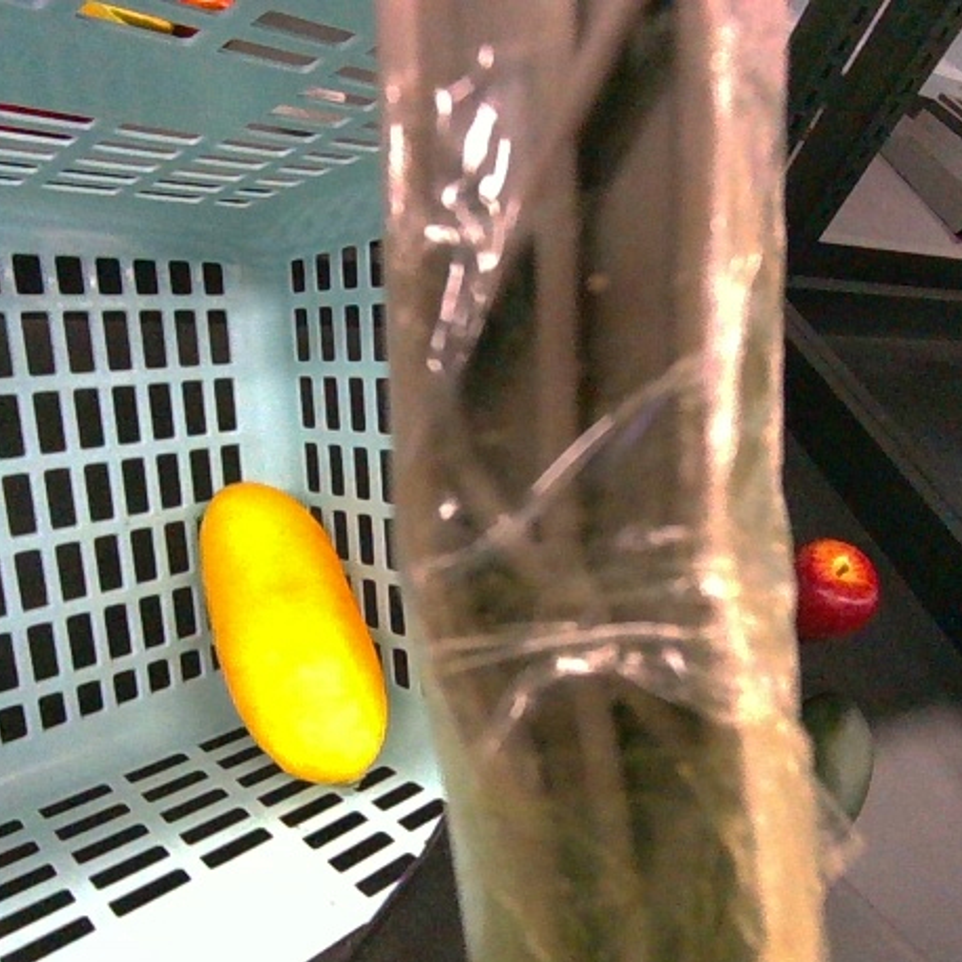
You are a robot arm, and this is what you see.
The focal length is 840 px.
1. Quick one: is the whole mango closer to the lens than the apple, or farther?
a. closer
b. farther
a
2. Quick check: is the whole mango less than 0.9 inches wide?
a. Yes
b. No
b
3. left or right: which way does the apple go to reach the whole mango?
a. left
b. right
a
